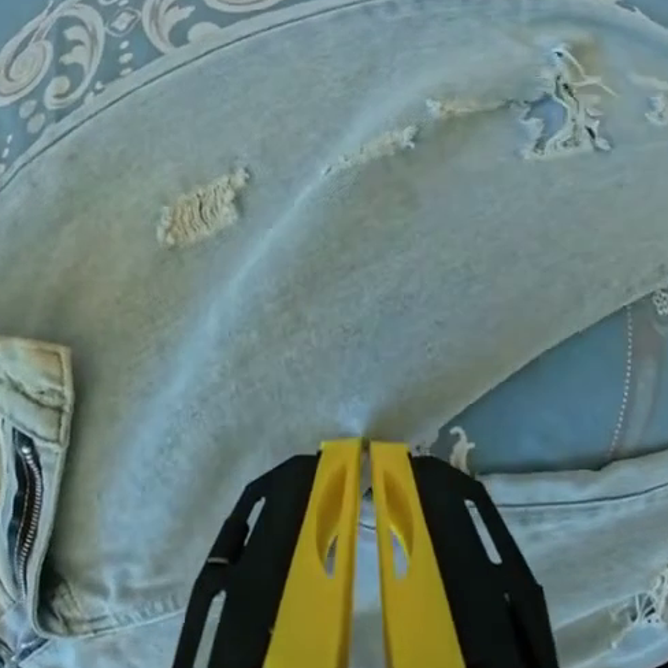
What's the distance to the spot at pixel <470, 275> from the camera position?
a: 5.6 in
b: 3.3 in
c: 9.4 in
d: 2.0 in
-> c
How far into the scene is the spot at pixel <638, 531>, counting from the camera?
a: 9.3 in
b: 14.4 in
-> a
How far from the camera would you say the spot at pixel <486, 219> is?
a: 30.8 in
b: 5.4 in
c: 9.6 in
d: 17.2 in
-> c
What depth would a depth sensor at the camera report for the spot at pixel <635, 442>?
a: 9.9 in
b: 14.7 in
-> a
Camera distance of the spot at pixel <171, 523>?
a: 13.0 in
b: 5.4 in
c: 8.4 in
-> c
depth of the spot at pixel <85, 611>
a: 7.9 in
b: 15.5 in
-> a
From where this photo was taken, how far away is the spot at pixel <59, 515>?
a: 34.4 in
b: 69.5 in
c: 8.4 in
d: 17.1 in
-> c
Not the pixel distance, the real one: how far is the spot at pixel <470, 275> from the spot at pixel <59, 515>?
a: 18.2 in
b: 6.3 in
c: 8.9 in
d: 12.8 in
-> d
